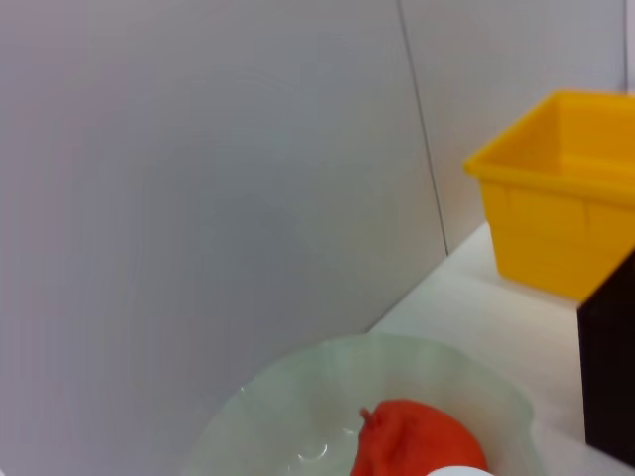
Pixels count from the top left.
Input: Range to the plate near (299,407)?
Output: It's 17.0 in away.
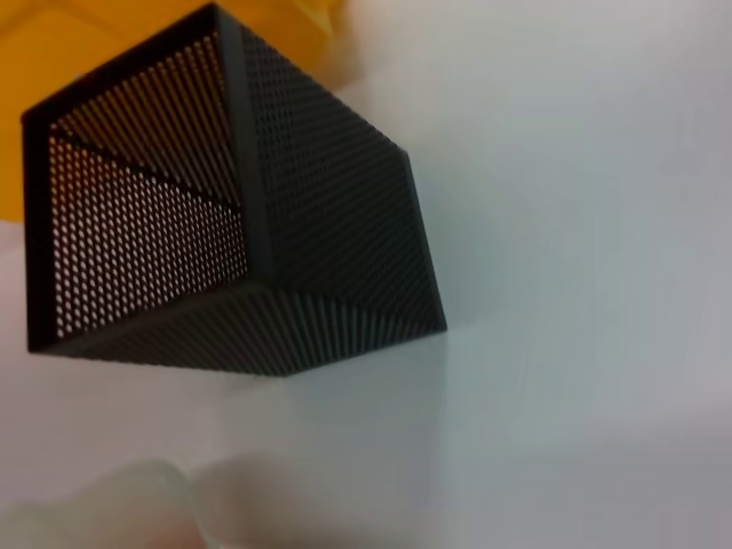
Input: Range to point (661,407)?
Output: It's 8.0 in away.
